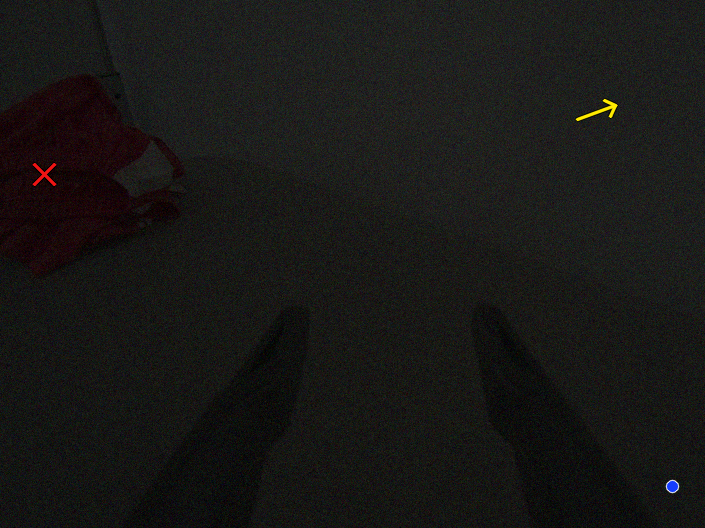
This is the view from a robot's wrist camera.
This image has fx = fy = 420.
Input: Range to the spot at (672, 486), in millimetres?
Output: 182
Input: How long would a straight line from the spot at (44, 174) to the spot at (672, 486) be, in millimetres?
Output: 468
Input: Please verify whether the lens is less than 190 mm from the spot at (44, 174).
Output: no
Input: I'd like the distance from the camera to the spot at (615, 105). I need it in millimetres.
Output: 395
